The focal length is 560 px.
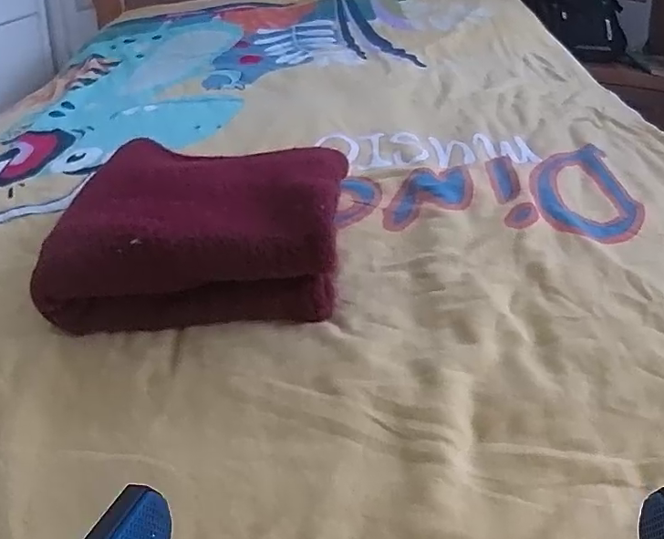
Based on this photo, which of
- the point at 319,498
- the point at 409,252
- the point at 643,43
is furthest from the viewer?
the point at 643,43

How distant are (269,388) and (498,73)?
865 millimetres

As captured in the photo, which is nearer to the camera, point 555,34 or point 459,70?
point 459,70

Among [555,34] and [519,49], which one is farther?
[555,34]

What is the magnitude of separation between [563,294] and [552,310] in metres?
0.03

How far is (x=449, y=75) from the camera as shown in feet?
3.23

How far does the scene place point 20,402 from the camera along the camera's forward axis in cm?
34.3

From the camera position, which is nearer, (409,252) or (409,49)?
(409,252)

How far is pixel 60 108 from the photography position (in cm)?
99.0

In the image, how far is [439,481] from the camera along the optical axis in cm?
27.0

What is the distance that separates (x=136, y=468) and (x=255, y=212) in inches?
7.79

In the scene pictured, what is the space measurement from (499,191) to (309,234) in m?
0.26

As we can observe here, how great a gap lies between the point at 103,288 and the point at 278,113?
49.0 centimetres

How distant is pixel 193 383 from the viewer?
34.9cm

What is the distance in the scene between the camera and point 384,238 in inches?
19.26

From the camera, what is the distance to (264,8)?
1.52 metres

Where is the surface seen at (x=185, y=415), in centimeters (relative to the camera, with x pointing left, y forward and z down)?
(9.1, 32.7, 8.6)

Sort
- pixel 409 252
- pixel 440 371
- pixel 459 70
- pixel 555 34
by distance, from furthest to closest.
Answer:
pixel 555 34 → pixel 459 70 → pixel 409 252 → pixel 440 371

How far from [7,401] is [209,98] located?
2.276ft

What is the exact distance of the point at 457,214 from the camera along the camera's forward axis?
51.3 centimetres

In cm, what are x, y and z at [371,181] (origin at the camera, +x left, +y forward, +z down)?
(-4.0, 58.8, -9.2)

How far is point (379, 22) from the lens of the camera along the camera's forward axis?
1350 mm

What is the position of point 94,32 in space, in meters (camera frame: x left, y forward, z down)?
(0.953, 1.942, -0.935)
